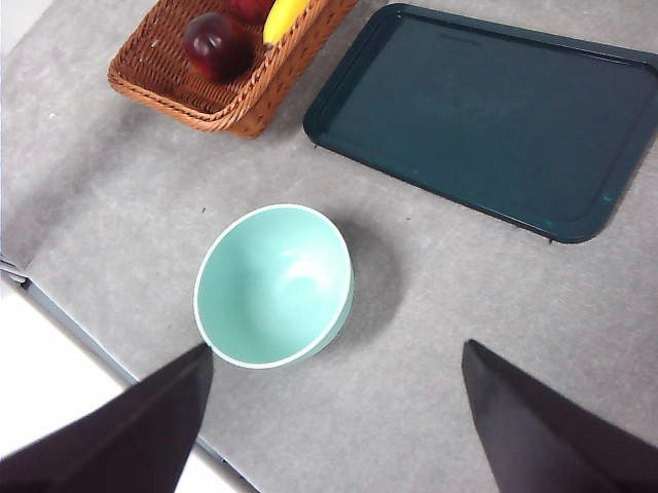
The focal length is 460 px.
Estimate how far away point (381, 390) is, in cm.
32.2
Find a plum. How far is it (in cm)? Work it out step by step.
Position in the image: (217, 46)
Opposite edges: (191, 64), (242, 30)
Span in pixels = √((242 - 191)² + (64 - 30)²) = 61 px
Actual span ≈ 6.1 cm
Distance = focal length × actual span / span in pixels = 460 × 6.1 / 61 = 46.0 cm
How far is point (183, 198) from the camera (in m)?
0.45
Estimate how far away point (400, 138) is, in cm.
39.3
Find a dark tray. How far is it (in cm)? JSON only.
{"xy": [483, 114], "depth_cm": 37.5}
